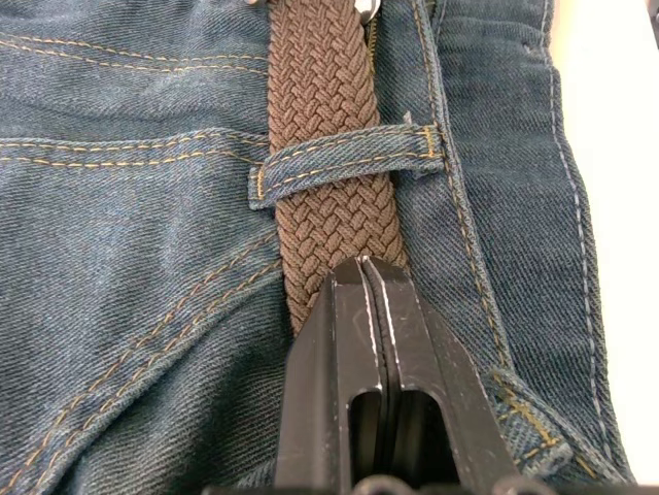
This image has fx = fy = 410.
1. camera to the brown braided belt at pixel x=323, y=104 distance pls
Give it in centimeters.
10.5 centimeters or so.
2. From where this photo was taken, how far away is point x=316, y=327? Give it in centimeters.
Close to 6.8 centimeters.
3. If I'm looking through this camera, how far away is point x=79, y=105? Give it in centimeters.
12.0 centimeters from the camera.
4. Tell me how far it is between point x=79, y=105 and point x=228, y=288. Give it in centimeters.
It comes to 7.8 centimeters.
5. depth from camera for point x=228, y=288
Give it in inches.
About 3.7 inches from the camera.
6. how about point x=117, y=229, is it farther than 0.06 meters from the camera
yes
